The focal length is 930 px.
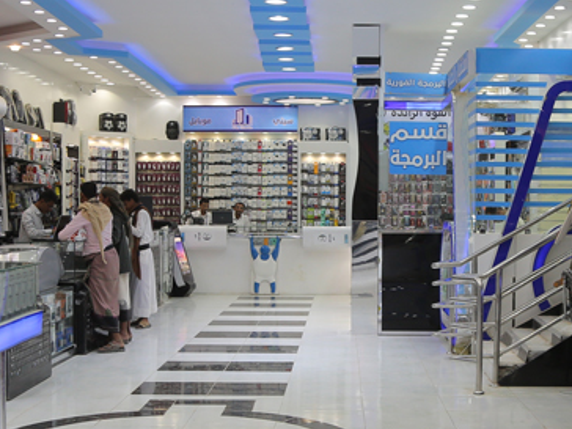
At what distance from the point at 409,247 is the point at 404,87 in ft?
7.11

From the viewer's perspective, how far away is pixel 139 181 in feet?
61.5

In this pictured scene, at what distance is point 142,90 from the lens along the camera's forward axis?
1908 cm

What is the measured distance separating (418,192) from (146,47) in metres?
5.60

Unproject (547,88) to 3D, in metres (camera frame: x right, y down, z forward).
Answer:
(2.54, -1.22, 8.88)

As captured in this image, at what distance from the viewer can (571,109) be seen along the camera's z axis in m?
8.89

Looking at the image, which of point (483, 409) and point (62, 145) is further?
point (62, 145)

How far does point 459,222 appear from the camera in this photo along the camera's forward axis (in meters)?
9.44

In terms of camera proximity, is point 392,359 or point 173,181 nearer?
point 392,359

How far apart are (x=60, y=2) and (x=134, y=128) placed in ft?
30.1

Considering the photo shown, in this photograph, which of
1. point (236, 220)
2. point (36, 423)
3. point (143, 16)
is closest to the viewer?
point (36, 423)

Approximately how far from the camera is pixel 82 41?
13.4 meters

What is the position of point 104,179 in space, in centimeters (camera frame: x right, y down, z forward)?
(-342, -64, 1813)

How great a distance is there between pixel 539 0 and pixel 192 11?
406 cm

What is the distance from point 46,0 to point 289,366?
4.96 metres

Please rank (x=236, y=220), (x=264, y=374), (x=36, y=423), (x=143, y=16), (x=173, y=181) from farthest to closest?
(x=173, y=181) → (x=236, y=220) → (x=143, y=16) → (x=264, y=374) → (x=36, y=423)

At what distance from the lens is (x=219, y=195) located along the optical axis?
1765 centimetres

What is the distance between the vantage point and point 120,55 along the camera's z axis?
46.7ft

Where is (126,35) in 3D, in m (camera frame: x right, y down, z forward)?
(-2.13, -2.41, 12.95)

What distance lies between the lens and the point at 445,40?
40.9ft

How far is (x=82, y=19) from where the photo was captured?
11428 millimetres

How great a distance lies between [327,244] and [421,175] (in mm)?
3859

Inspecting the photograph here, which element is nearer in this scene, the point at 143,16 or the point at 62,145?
the point at 143,16
